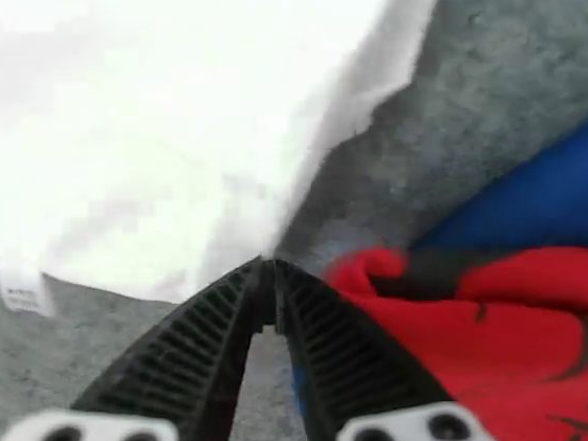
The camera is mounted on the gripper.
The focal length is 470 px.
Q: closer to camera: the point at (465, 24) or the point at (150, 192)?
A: Between the point at (150, 192) and the point at (465, 24), the nearer to the camera turns out to be the point at (465, 24).
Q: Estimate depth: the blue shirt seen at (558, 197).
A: The distance between the lens and the blue shirt seen at (558, 197) is 11.7 cm.
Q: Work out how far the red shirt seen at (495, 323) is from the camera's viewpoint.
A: The red shirt seen at (495, 323) appears at a camera distance of 11.1 cm.
